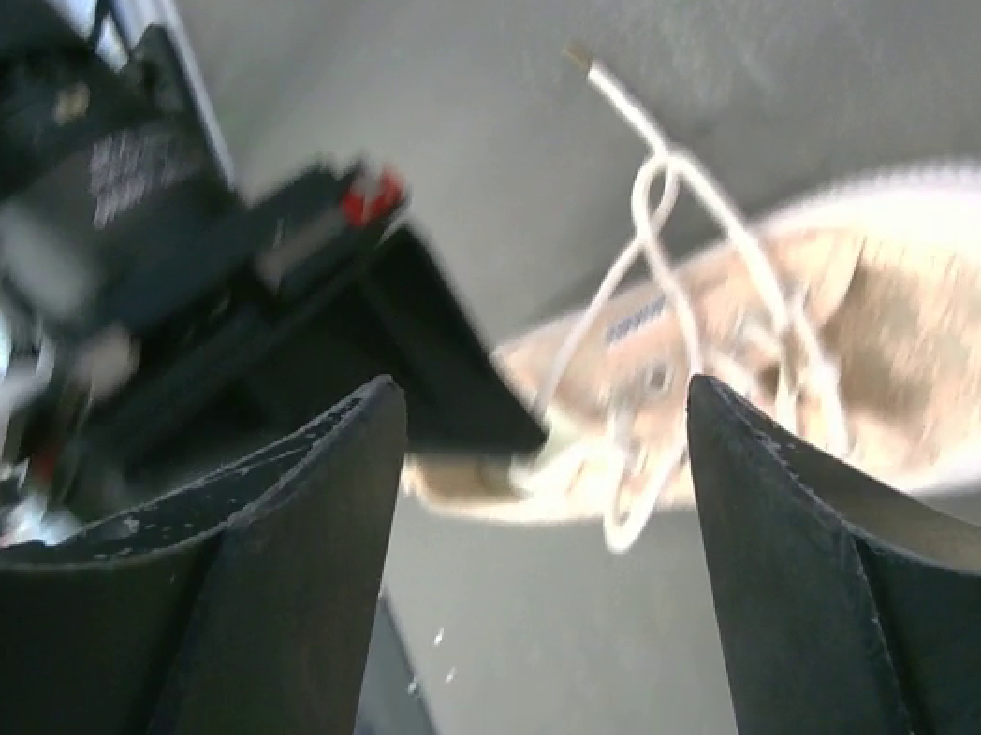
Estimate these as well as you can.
[request] The blurred shoe located at (938,315): nearer than 0.09 metres to the end effector's fingertips? Yes or no?
[reply] no
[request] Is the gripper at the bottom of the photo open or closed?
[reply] It is open
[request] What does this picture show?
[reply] A blurry close view of a tan shoe with loose white laces on a grey surface, with two dark gripper fingers at the bottom and a black mechanical-looking object with a red spot at the left.
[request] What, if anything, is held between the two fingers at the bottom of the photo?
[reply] Nothing appears to be held between the fingers.
